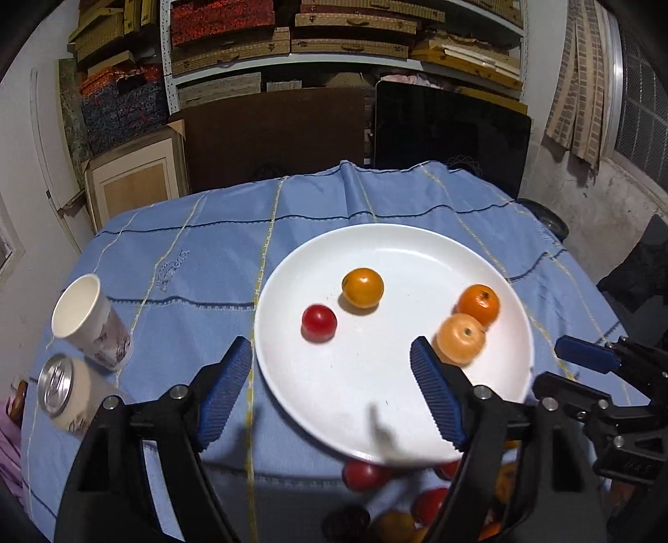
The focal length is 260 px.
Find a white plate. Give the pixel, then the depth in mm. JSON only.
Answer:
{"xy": [376, 400], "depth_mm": 180}

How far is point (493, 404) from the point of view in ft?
0.205

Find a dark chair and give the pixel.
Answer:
(640,271)

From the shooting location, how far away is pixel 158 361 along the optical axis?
0.660 feet

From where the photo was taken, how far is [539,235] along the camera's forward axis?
330 mm

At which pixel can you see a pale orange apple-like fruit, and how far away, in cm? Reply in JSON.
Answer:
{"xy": [461, 338], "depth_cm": 18.5}

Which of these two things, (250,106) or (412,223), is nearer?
(412,223)

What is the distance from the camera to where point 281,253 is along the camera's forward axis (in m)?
0.316

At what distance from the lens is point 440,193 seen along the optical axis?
41.1 cm

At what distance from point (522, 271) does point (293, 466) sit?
361 millimetres

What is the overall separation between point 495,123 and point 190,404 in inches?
59.69

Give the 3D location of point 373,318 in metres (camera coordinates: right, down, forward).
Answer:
(0.041, 0.040, 0.239)

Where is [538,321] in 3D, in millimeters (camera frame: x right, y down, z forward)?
(245, 55, 225)

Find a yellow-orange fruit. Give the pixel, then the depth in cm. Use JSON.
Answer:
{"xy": [363, 286], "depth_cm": 22.5}

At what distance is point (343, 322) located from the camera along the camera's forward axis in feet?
0.770

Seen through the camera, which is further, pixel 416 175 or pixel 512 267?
pixel 416 175

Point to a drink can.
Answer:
(68, 394)

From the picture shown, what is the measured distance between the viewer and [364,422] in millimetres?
166

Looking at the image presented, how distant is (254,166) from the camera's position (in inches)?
41.68

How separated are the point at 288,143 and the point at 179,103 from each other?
0.575 m

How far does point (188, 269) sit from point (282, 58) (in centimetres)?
103.4

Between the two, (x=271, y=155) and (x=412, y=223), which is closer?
(x=412, y=223)

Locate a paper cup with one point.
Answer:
(90,322)
